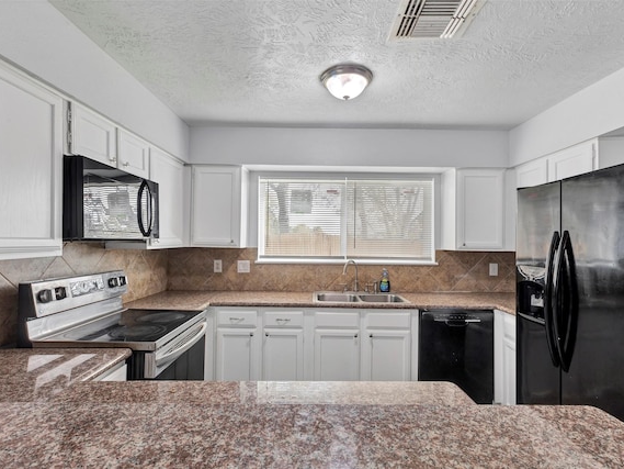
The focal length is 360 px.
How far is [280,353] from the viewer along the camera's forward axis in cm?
289

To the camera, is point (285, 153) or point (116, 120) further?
point (285, 153)

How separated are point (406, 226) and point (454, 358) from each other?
131cm

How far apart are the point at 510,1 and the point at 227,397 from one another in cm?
186

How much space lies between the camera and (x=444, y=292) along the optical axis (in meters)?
3.46

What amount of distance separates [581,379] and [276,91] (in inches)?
91.1

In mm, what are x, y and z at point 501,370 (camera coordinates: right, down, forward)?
(1451, 1041, 2760)

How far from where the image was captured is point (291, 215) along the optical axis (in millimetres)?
3592

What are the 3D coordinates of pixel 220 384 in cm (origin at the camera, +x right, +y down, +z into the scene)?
(-31, 51, 121)

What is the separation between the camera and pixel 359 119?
294cm

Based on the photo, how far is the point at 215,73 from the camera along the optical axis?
2165 millimetres

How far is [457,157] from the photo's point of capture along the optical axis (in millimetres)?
3204

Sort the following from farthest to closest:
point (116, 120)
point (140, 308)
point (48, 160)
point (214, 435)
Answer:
point (140, 308)
point (116, 120)
point (48, 160)
point (214, 435)

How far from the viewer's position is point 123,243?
2157 mm

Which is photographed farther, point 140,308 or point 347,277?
point 347,277

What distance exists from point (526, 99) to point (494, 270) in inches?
64.2

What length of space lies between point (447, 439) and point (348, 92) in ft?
6.25

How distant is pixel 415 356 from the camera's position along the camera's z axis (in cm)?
286

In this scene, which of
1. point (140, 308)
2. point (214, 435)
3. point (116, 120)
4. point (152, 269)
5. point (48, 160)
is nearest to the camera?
point (214, 435)

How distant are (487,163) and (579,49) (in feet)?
4.56

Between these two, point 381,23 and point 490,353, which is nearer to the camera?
point 381,23

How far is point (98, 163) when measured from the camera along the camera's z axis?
5.71 ft

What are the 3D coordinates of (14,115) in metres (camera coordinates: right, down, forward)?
(-1.15, -0.46, 1.38)
